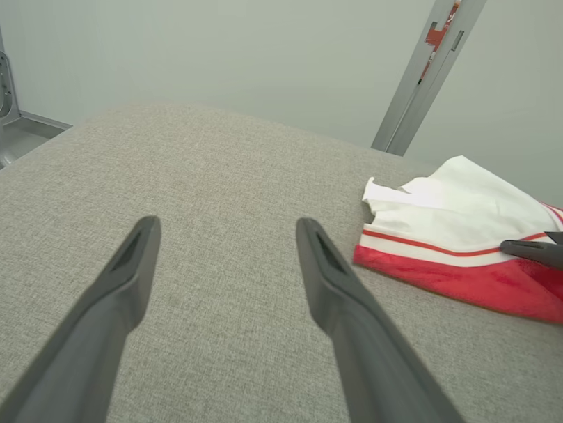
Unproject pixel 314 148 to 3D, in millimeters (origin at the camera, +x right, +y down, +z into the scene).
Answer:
(37, -76, 420)

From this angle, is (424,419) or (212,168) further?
(212,168)

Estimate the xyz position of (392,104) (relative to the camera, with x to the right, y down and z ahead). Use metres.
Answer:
(0.220, -0.218, 0.739)

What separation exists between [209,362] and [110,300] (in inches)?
5.13

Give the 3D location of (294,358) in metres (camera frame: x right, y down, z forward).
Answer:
(0.007, 0.084, 0.199)

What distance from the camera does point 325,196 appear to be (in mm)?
331

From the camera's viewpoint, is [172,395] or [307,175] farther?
[307,175]

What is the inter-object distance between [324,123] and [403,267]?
0.569 m

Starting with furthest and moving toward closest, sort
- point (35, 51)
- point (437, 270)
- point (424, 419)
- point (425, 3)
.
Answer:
point (35, 51)
point (425, 3)
point (437, 270)
point (424, 419)

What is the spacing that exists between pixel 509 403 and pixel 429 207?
14.5 centimetres

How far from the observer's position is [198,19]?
2.252 ft

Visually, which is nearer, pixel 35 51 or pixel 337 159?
pixel 337 159

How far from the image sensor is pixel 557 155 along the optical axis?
749mm

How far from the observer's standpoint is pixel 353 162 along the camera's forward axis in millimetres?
409

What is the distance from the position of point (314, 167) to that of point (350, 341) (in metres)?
0.310

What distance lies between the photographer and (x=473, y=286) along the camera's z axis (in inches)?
10.52

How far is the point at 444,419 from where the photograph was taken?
0.059 metres

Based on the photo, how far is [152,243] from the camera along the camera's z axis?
9.1 centimetres

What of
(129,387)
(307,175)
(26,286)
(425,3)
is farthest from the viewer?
(425,3)

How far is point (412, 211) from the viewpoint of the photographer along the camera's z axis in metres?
0.291

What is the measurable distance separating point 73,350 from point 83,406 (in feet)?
0.034

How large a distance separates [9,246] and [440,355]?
289mm

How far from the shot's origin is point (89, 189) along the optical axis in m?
0.265
